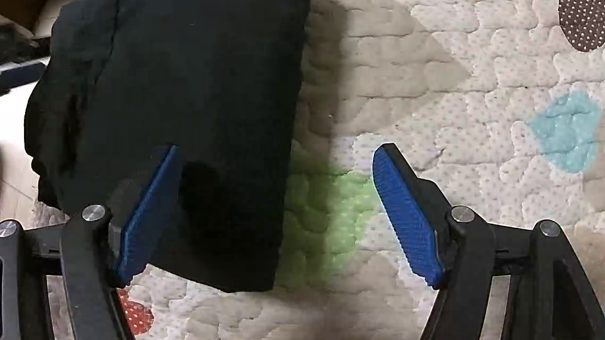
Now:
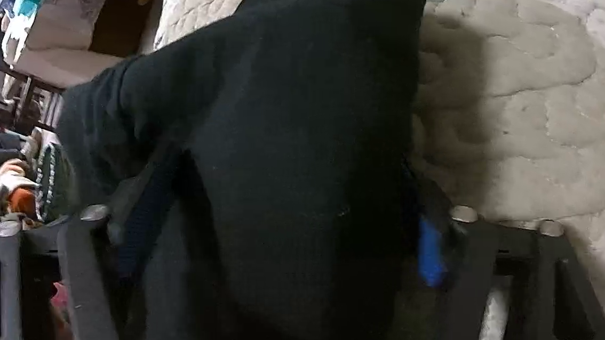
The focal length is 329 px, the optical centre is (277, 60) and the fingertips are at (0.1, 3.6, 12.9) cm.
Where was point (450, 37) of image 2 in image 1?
[329, 7]
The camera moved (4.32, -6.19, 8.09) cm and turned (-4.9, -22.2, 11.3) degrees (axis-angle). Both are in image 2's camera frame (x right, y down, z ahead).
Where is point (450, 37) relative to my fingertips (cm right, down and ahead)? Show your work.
In image 1: (329, 7)
Lens distortion: noticeable, but triangulation still works here
Corrected for the turn = (329, 7) rotated by (4.9, 22.2, -11.3) degrees = (460, -58)
Parallax in y = -58 - 37 = -95 px
Pixels from centre = -58 - 60 = -118 px
Depth = (focal length * move down - pixels from centre * move ahead) / parallax = (329 * (-6.19) - (-118) * 8.09) / (-95) = (-2036.51 - (-954.62)) / (-95) = -1081.89 / (-95) = 11.4 cm
Right of the camera: about 6.7 cm
Down from the camera: about -0.9 cm
Offset = (right, down, depth) - fingertips = (6.7, -0.9, 11.4) - (0.1, 3.6, 12.9) = (6.6, -4.5, -1.5) cm
Between the fingers? no
